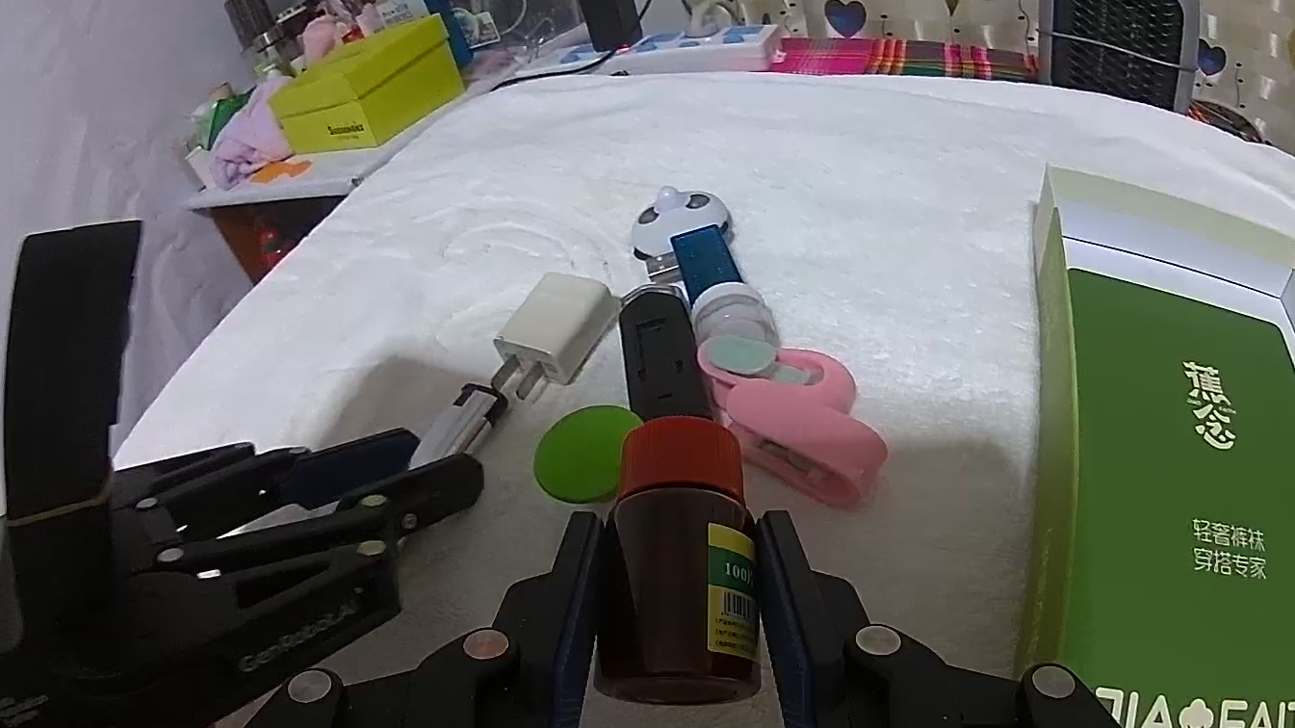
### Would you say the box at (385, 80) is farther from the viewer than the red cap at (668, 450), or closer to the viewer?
farther

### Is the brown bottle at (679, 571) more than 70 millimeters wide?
no

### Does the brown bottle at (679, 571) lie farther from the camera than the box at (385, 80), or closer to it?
closer

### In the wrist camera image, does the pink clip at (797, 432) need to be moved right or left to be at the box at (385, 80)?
left

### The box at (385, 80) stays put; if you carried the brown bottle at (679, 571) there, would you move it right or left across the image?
left

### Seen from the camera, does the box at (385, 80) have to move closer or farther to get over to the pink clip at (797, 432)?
closer

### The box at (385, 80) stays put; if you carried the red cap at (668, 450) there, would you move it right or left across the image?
left

